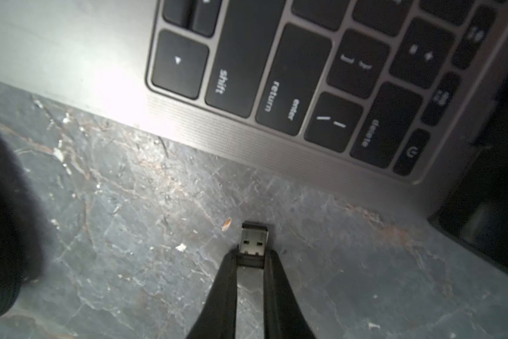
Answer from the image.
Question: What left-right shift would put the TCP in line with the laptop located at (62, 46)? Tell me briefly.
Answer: Roughly 6.7cm to the left for the laptop located at (62, 46).

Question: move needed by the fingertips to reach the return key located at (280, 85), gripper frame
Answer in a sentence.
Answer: The fingertips need to go 1.0cm to the right, 7.7cm up and 1.0cm forward.

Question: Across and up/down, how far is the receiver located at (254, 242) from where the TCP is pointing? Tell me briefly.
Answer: Just 0.2cm to the right and 1.3cm up.

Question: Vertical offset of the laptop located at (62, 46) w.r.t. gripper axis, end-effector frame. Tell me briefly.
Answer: The laptop located at (62, 46) is 8.9cm up.

